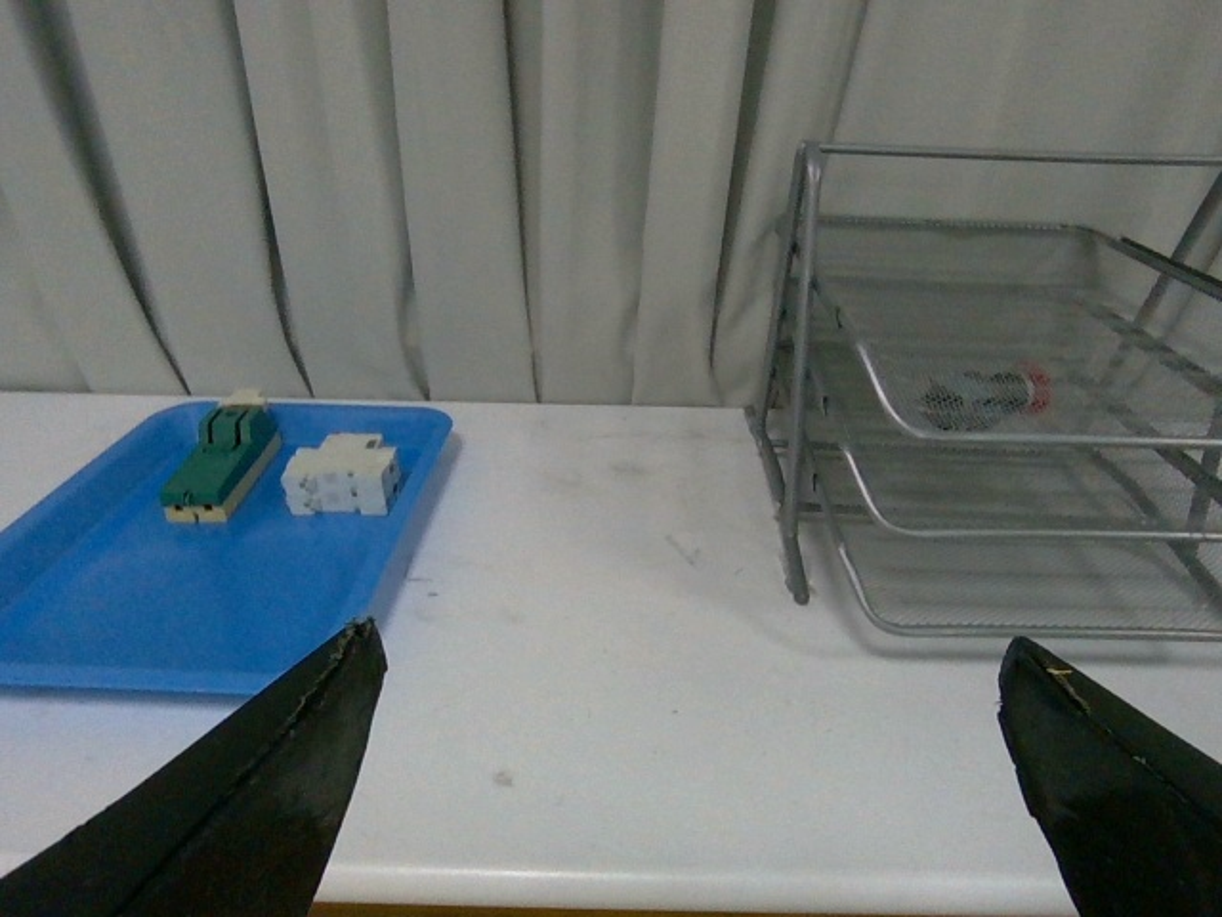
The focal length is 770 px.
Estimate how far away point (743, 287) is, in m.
0.673
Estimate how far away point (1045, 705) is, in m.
0.089
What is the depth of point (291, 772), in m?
0.077
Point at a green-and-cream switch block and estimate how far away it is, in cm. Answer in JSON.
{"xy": [216, 461], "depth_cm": 59.0}
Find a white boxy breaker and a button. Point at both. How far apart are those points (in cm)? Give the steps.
White boxy breaker: pixel (338, 476), depth ≈ 56.8 cm
Button: pixel (988, 396), depth ≈ 41.2 cm
Offset in the image plane ≈ 41.0 cm
Depth offset = 56.8 - 41.2 = 15.6 cm
Distance = √(offset in the image plane² + depth offset²) = √(41.0² + 15.6²) = 43.9 cm
